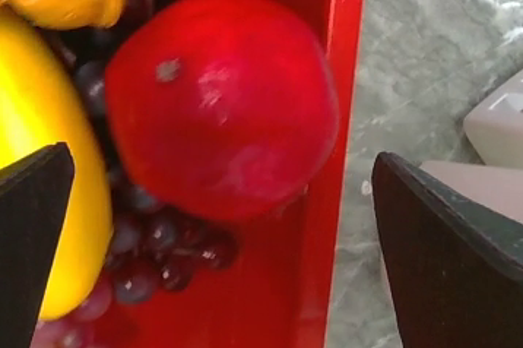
How far forward, along the gripper's axis, is the yellow banana at pixel column 13, row 98 from the tips of the jaws, in millimeters? A rough figure will do. Use a full sentence.
The forward distance from the fingertips along the gripper's pointing direction to the yellow banana at pixel column 13, row 98 is 29 mm.

In this wrist-cam shot, is the yellow banana at pixel column 13, row 98 on the left or the right side of the fingers? Use a full sentence.
In the photo, the yellow banana at pixel column 13, row 98 is found to the left of the gripper.

